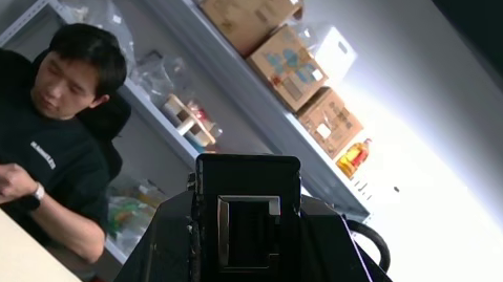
Is the box at (284, 62) more than 0.17 m in width?
Yes
